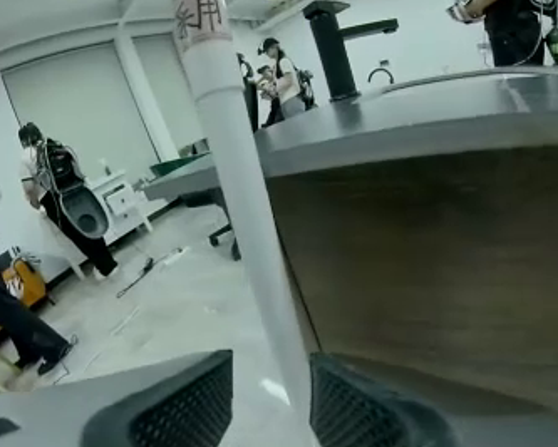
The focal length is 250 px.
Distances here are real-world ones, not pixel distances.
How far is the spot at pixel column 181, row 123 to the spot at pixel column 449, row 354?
Around 4.14 m

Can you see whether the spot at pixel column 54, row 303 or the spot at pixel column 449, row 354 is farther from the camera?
The spot at pixel column 54, row 303

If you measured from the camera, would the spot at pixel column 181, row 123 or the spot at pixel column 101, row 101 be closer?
The spot at pixel column 101, row 101

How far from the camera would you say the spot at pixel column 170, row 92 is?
Around 3.39 m

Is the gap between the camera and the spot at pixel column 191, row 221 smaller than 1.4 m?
No

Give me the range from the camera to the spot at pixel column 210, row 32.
Around 0.08 m

